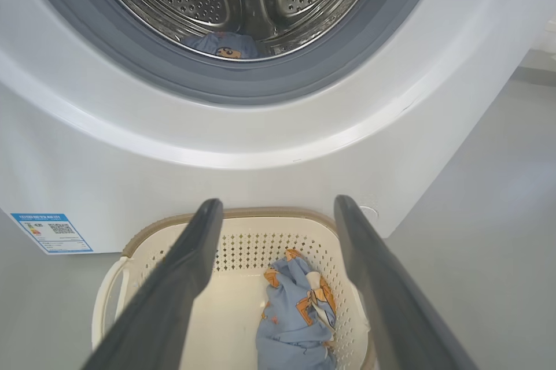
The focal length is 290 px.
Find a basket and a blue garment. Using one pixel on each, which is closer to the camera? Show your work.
Basket: pixel (261, 230), depth ≈ 41.4 cm
Blue garment: pixel (292, 336), depth ≈ 33.6 cm
Compare the depths: 33.6 < 41.4
Closer: blue garment
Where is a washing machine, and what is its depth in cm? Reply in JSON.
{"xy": [117, 126], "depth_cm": 28.2}
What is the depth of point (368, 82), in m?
0.29
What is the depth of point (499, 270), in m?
0.51
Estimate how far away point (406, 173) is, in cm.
38.6
